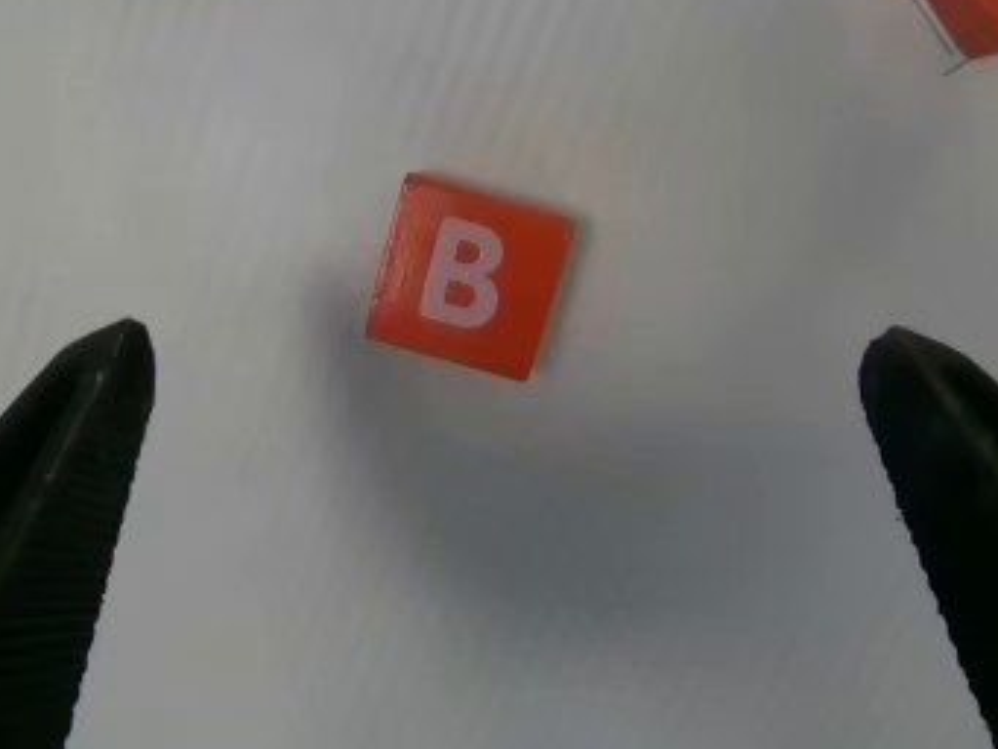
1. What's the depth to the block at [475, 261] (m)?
0.160 m
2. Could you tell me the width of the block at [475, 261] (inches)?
1.2 in
